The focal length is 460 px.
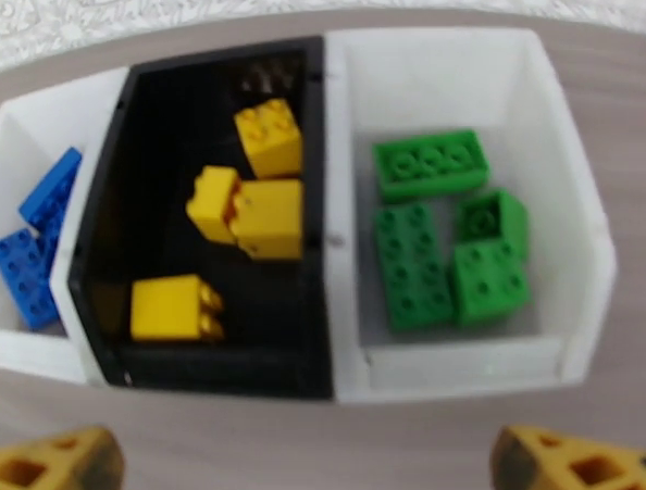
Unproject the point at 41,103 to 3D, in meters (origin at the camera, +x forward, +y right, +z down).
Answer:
(0.253, -0.191, -0.095)

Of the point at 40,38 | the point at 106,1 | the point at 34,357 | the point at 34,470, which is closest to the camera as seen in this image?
the point at 34,470

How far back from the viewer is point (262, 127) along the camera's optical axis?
0.249m

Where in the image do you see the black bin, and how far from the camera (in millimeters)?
(98, 259), 200 millimeters

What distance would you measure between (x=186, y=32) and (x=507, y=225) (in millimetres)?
325

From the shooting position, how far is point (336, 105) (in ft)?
0.673

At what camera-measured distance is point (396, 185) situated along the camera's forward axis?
0.245m

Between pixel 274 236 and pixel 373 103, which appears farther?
pixel 373 103

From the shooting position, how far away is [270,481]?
21.1 centimetres

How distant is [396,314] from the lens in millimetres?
216

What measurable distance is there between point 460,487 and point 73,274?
21.5cm

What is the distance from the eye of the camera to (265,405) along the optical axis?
22.9 centimetres

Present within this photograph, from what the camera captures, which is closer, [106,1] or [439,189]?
[439,189]

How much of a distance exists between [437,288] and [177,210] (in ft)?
0.550

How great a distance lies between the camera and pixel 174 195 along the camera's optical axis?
0.937ft

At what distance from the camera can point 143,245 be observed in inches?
9.57

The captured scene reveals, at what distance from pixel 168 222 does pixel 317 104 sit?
12.7 cm

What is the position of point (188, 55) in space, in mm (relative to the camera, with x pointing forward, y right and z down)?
(236, -77, -108)
